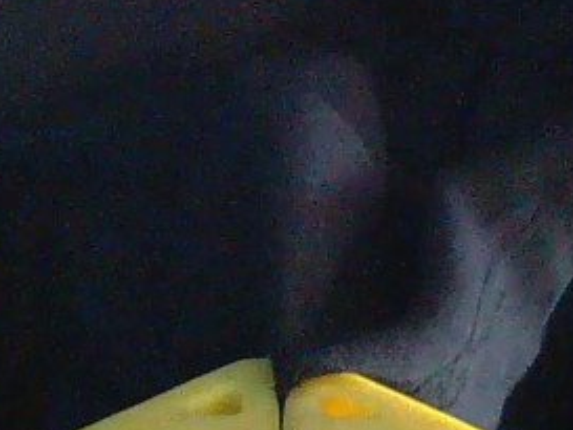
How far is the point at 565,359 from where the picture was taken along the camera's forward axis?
21.6cm

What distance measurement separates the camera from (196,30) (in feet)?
0.826

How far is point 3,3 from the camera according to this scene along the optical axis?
0.243 meters

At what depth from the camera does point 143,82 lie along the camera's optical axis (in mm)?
243

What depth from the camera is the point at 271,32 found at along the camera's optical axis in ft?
0.841

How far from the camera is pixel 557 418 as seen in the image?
0.703ft

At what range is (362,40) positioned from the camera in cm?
25.9

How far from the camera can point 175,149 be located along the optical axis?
0.229 m

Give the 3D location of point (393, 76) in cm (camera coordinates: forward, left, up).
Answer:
(25.1, -3.3, 4.3)

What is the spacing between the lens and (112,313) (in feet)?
0.678
